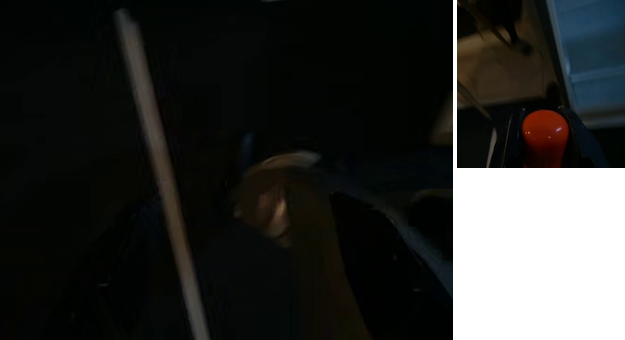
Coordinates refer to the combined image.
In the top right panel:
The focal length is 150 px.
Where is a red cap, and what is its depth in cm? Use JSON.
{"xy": [545, 137], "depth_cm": 6.9}
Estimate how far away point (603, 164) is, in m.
0.060
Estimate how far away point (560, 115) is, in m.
0.081
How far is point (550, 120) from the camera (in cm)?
7.5
